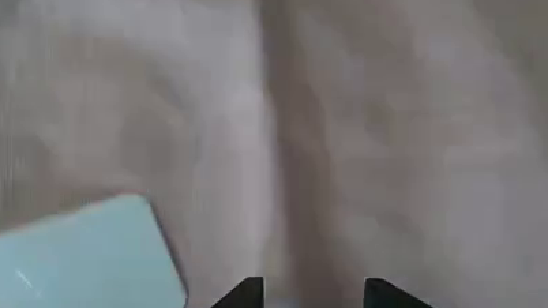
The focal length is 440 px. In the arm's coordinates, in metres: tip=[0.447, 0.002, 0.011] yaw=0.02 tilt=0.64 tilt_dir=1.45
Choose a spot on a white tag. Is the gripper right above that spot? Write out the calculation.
White tag: at (59, 306)
Where the gripper would land: (315, 301)
Offset right in the picture ≈ -0.064 m
Offset up in the picture ≈ -0.002 m
Picture right, in the arm's axes = (cos(yaw), sin(yaw)) = (cos(0.02), sin(0.02)) = (1.000, 0.020)
Picture up, in the arm's axes = (-sin(yaw), cos(yaw)) = (-0.020, 1.000)
Move = offset right × picture right + offset up × picture up = -0.064 × (1.000, 0.020) + (-0.002) × (-0.020, 1.000) = (-0.064, -0.003) m
Goal = tip + move = (0.447, 0.002) + (-0.064, -0.003) = (0.383, -0.001) m
Length of the move = √((-0.064)² + (-0.003)²) = 0.064 m
Lined up (within 0.02 m)? 0.064 ≥ 0.02, so no
